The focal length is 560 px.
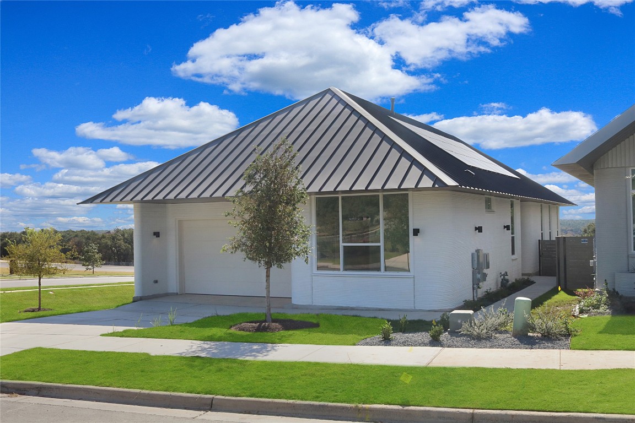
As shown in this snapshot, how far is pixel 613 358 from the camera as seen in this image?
820cm

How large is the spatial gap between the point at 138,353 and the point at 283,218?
12.6ft

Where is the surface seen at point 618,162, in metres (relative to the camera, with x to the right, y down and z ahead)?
(7.17, -1.17, 13.38)

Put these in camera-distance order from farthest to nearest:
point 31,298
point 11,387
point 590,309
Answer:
point 31,298, point 590,309, point 11,387

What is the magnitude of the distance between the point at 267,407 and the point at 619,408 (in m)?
4.00

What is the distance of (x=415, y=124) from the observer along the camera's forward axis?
2188 centimetres

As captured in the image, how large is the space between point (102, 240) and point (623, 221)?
251 ft

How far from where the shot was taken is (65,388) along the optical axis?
26.6 feet

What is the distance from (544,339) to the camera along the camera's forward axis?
383 inches

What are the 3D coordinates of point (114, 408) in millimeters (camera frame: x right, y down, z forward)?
(-2691, 2611, 7453)

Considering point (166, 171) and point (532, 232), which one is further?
point (532, 232)

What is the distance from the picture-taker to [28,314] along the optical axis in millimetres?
15602

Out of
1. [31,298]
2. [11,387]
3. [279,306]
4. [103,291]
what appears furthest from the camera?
[103,291]

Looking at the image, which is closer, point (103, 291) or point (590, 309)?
point (590, 309)

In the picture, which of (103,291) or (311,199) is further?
(103,291)

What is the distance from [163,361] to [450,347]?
4.75 m

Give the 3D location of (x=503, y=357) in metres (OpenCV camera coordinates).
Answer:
(2.84, 2.23, 8.60)

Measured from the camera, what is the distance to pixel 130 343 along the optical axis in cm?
1063

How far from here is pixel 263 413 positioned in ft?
22.9

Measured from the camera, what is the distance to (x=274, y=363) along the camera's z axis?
8.67 m

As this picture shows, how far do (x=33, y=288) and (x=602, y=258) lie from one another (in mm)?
22800

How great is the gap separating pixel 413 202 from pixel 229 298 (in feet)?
22.7

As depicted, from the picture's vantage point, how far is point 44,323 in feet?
45.4
